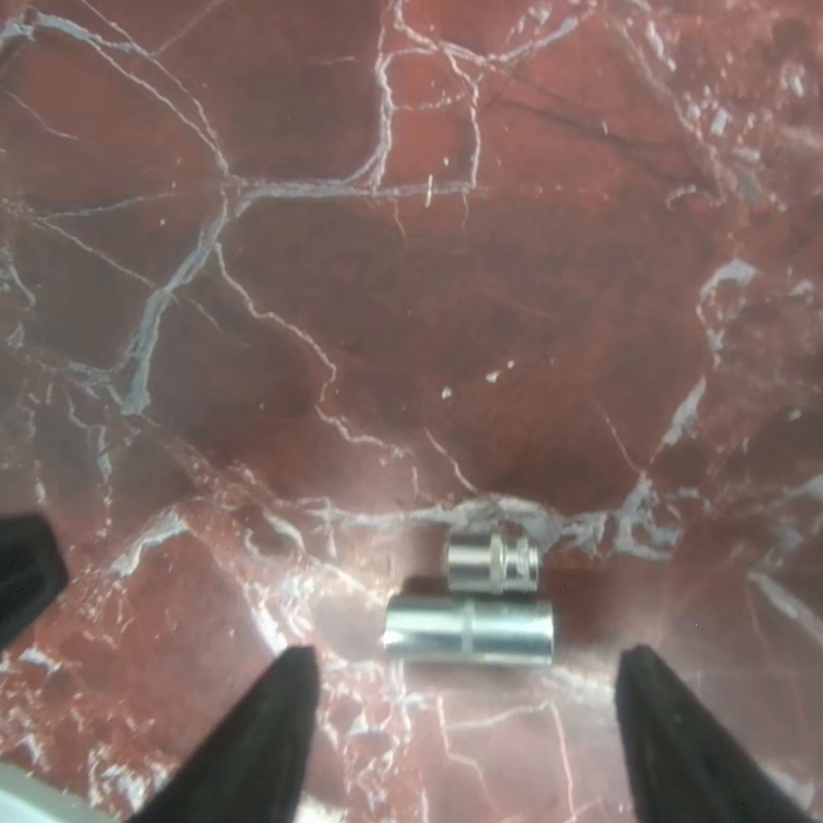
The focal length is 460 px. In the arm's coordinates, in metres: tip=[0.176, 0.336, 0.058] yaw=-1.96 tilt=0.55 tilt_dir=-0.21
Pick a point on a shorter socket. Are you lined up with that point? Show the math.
Shorter socket: pixel (494, 562)
Spot straight below the gripper: (480, 607)
Offset right in the image ≈ 0.004 m
Offset up in the image ≈ 0.011 m
Image right, in the arm's axes = (cos(yaw), sin(yaw)) = (cos(-1.96), sin(-1.96)) = (-0.379, -0.925)
Image up, in the arm's axes = (-sin(yaw), cos(yaw)) = (0.925, -0.379)
Move = offset right × image right + offset up × image up = 0.004 × (-0.379, -0.925) + 0.011 × (0.925, -0.379) = (0.009, -0.008) m
Target = tip + move = (0.176, 0.336) + (0.009, -0.008) = (0.185, 0.328) m
Length of the move = √(0.009² + (-0.008)²) = 0.012 m
Lined up (within 0.02 m)? 0.012 < 0.02, so yes
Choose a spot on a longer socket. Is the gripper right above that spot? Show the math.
Longer socket: pixel (468, 630)
Spot straight below the gripper: (480, 607)
Offset right in the image ≈ -0.003 m
Offset up in the image ≈ -0.007 m
Image right, in the arm's axes = (cos(yaw), sin(yaw)) = (cos(-1.96), sin(-1.96)) = (-0.379, -0.925)
Image up, in the arm's axes = (-sin(yaw), cos(yaw)) = (0.925, -0.379)
Move = offset right × image right + offset up × image up = -0.003 × (-0.379, -0.925) + (-0.007) × (0.925, -0.379) = (-0.005, 0.005) m
Target = tip + move = (0.176, 0.336) + (-0.005, 0.005) = (0.171, 0.341) m
Length of the move = √((-0.005)² + 0.005²) = 0.007 m
Lined up (within 0.02 m)? 0.007 < 0.02, so yes
